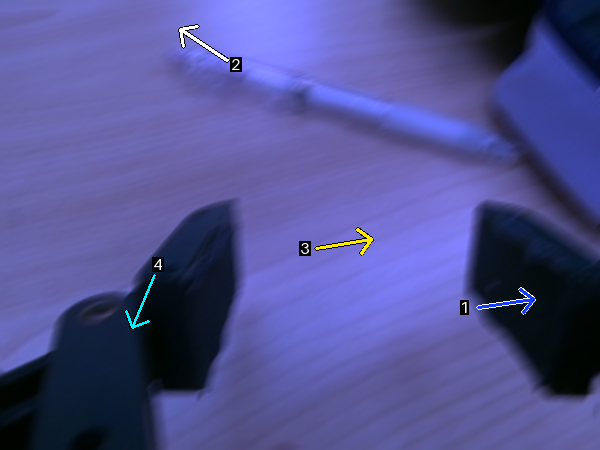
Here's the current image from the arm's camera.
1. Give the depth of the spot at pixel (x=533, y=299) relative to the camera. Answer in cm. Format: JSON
{"estimate_cm": 7.2}
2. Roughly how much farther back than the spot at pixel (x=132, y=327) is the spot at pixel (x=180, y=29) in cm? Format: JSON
{"estimate_cm": 12.5}
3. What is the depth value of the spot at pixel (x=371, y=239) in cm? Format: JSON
{"estimate_cm": 14.2}
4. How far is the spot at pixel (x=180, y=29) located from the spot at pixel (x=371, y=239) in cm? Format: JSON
{"estimate_cm": 13.5}
